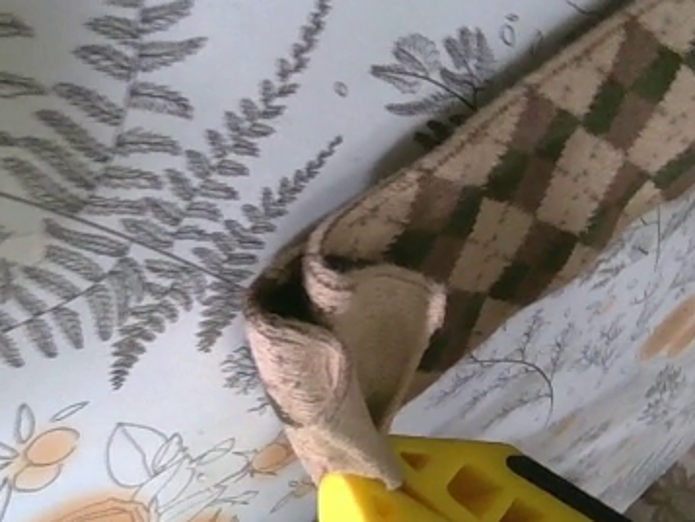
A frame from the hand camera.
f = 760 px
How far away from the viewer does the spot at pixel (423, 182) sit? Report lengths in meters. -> 0.15
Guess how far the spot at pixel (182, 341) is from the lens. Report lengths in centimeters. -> 14
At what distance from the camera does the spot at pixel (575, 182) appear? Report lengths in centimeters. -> 18
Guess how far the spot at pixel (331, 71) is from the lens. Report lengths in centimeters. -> 12
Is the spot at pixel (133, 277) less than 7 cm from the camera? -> No
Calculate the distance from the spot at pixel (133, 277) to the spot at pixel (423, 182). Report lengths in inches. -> 2
